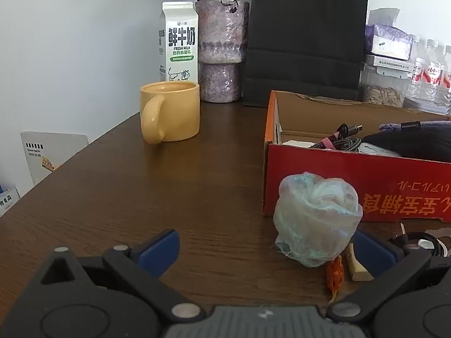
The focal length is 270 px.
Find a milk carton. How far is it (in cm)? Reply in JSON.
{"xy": [178, 32], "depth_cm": 49.2}
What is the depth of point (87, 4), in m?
0.600
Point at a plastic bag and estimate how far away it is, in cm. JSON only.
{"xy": [318, 214], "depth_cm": 17.0}
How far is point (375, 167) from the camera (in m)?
0.214
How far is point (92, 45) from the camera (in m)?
0.660
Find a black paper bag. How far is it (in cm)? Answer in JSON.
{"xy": [308, 17], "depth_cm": 52.5}
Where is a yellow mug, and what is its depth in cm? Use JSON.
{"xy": [170, 105], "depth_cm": 36.1}
